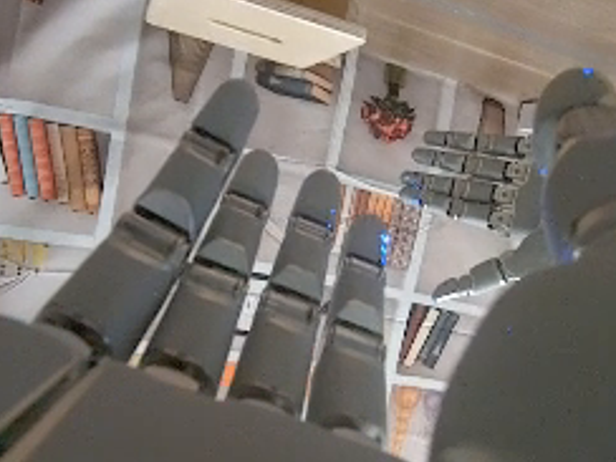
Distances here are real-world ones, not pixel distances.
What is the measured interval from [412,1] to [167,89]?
1.181 feet

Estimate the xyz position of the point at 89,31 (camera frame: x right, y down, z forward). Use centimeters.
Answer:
(-29.4, -24.5, 77.3)

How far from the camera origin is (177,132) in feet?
2.718

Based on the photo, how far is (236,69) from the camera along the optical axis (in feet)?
2.770

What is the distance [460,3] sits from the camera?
0.641 metres

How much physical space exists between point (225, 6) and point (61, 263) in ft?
1.743

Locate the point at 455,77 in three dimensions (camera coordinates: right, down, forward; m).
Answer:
(0.246, -0.234, 0.957)

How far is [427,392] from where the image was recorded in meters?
1.020

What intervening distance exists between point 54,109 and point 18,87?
4.8 centimetres

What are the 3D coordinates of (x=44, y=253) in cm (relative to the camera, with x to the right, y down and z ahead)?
(-37.6, 3.2, 79.7)

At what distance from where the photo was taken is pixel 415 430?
3.354ft

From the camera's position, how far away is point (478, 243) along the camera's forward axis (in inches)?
39.87

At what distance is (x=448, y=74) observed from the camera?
3.115 ft

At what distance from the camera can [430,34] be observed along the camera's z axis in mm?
760

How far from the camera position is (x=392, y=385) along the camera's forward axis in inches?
39.17
